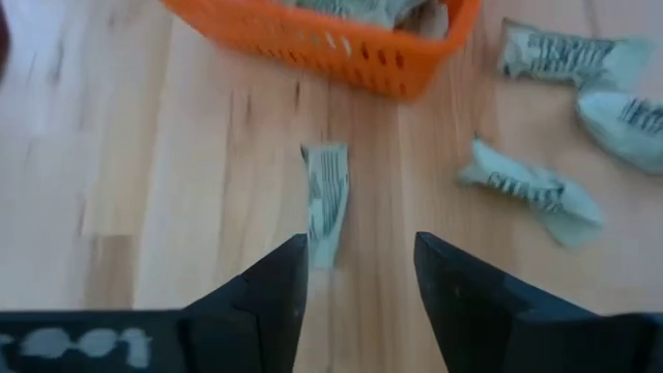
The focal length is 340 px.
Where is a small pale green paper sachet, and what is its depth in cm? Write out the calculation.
Location: (623, 118)
Edges: (615, 154), (631, 94)
Span in the image = √((631 - 615)² + (154 - 94)²) = 62 px
True span ≈ 2.3 cm
Depth = focal length × true span / span in the image = 340 × 2.3 / 62 = 12.6 cm
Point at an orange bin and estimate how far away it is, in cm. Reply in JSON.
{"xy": [383, 60], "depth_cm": 12.2}
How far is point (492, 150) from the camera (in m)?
0.135
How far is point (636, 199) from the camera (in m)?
0.129
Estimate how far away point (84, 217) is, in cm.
18.1
